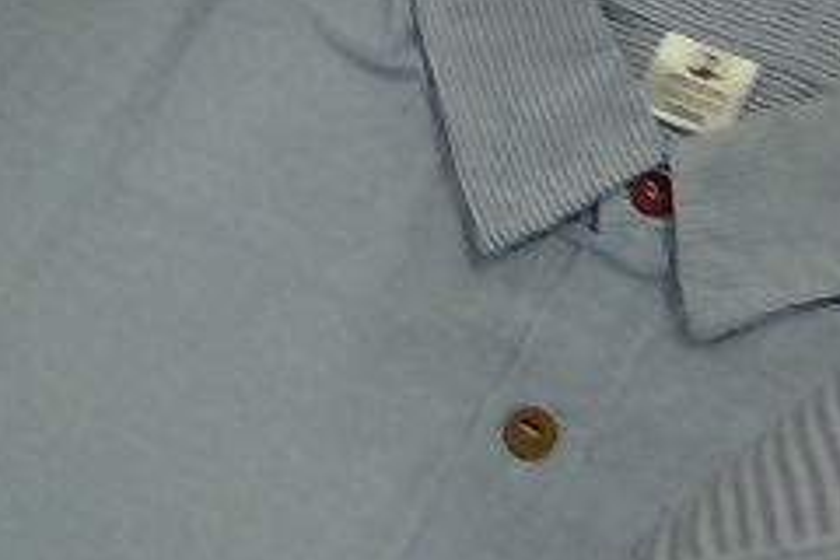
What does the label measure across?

~0.026 meters

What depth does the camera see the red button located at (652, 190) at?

~0.423 meters

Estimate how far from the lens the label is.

~0.433 meters

